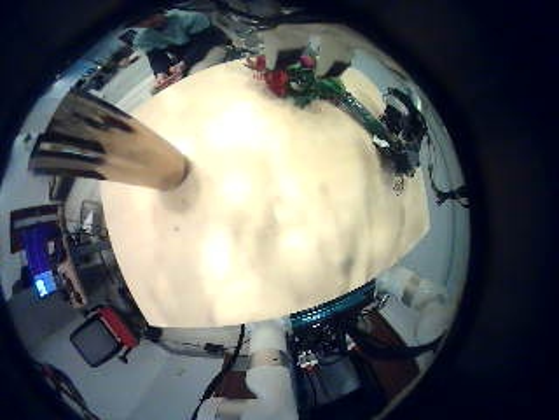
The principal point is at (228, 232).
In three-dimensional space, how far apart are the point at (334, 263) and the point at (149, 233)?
46 cm
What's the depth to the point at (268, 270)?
27 cm
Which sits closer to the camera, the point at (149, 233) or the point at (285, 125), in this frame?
the point at (285, 125)
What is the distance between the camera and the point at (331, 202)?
23 cm
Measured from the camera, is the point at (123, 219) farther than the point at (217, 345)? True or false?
false
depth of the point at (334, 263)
25 cm
